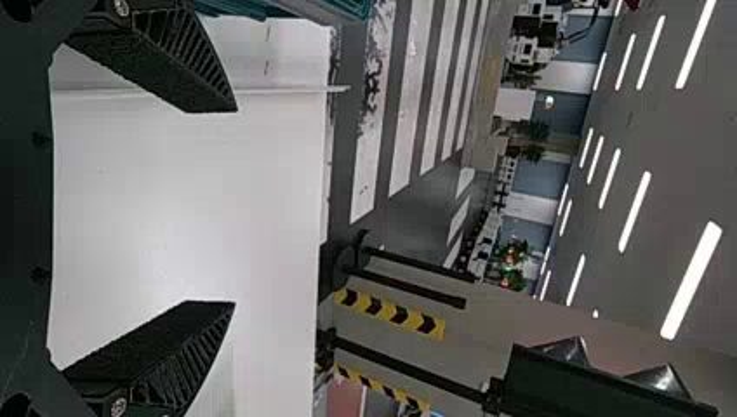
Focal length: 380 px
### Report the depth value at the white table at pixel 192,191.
0.37m

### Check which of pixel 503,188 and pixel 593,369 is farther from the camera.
pixel 503,188

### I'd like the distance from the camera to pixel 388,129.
2.92m

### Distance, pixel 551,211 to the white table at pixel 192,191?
14.71m

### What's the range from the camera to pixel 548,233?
13.58m

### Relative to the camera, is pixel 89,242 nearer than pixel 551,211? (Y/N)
Y

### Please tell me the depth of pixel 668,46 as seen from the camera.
5.89m

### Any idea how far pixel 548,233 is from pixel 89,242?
14.91m

